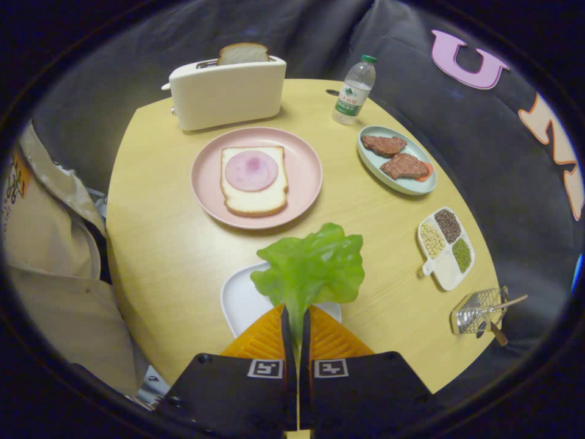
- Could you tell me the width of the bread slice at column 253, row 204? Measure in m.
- About 0.098 metres, judging by the image.
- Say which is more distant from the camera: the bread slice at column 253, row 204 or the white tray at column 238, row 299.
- The bread slice, it's more distant.
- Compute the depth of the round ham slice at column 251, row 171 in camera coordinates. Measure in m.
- Approximately 0.279 metres.
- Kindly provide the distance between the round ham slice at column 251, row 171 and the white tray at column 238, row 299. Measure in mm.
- 205 millimetres or so.
